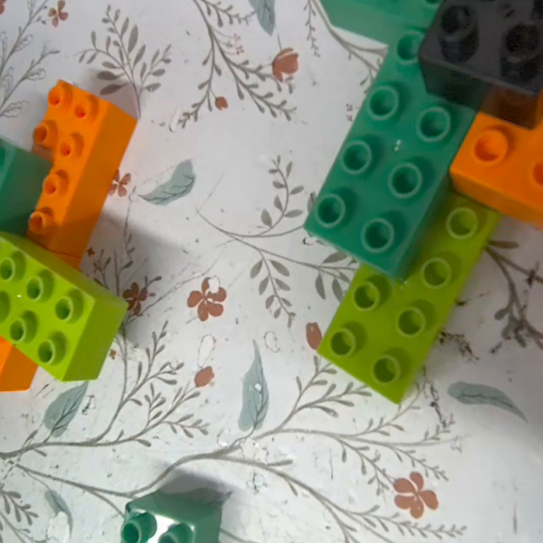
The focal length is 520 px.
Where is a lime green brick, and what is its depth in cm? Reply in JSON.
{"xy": [35, 299], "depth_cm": 19.4}
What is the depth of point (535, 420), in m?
0.169
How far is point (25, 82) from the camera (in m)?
0.262
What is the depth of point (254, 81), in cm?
21.6
